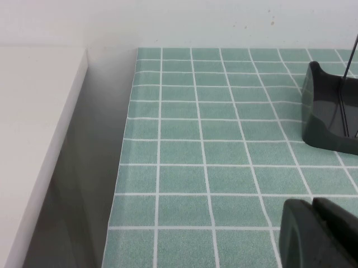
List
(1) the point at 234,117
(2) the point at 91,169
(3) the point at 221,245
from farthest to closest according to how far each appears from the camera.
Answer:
(2) the point at 91,169 → (1) the point at 234,117 → (3) the point at 221,245

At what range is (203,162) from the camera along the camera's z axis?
0.392 metres

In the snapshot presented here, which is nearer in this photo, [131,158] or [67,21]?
[131,158]

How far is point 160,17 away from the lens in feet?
1.897

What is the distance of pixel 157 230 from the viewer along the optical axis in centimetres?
31.8

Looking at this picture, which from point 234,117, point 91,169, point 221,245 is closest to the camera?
point 221,245

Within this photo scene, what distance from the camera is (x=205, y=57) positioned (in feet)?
1.960

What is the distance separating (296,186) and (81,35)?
0.442 meters

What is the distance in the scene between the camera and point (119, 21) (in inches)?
22.84

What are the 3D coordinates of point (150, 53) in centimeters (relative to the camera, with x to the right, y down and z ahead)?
(-5.3, -14.7, 60.1)

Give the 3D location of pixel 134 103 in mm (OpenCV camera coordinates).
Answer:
(-64, -46, 481)

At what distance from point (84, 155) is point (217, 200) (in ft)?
1.603

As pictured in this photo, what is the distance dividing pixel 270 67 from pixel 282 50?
0.071 meters

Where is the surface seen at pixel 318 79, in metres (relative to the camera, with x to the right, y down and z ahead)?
(0.223, -0.090, 0.542)

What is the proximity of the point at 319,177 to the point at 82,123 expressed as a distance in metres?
0.496

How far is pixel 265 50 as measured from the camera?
2.045 feet

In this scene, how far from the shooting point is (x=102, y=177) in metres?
0.808

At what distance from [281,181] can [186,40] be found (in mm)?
340

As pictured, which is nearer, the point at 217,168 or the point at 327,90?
the point at 217,168

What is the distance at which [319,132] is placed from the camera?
41.8 centimetres

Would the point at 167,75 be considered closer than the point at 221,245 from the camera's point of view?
No

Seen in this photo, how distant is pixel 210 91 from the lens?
516mm

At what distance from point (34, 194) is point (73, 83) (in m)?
0.223
